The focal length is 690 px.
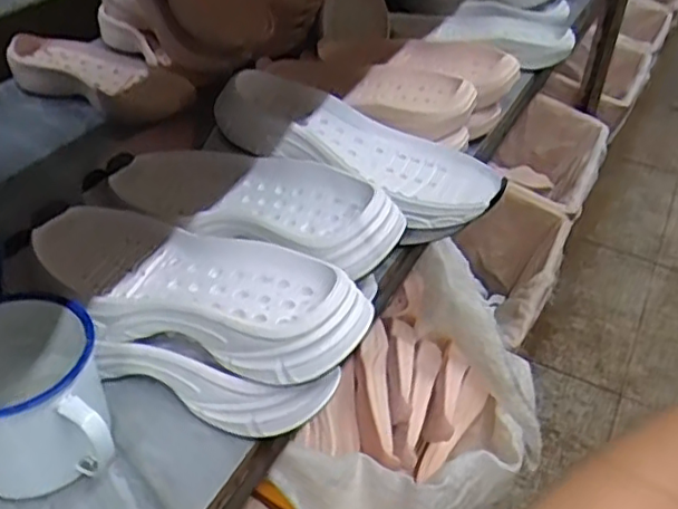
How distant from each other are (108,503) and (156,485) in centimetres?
3.3

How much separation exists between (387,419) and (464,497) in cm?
15.8

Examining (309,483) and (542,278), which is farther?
(542,278)

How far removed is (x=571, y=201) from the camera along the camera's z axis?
1.63 meters

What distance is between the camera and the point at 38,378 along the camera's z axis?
0.51 m

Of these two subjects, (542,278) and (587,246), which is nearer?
(542,278)

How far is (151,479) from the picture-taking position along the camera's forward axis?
47.8 centimetres

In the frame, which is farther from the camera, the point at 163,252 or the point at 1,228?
the point at 1,228

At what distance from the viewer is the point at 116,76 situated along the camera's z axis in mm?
925

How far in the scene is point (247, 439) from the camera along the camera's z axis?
0.50 m

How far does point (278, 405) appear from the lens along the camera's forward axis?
0.48 m

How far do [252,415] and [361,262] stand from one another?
0.14 metres

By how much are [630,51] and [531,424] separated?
1420mm

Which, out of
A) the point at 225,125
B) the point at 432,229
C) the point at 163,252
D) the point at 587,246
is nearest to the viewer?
the point at 163,252

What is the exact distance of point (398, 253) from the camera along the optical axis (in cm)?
68.6

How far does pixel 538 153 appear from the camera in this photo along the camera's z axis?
6.254ft

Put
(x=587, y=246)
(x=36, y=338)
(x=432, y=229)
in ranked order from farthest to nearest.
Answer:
(x=587, y=246) → (x=432, y=229) → (x=36, y=338)

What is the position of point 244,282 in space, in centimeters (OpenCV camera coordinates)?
(-7.1, 2.1, 51.8)

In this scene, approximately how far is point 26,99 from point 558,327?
4.962 feet

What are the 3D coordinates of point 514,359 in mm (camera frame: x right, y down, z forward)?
(266, 160, 1041)

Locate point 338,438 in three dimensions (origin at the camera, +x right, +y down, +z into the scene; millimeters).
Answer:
(-1, 268, 1003)

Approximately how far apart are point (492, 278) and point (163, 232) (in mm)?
1237

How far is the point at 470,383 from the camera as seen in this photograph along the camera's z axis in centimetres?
104.7
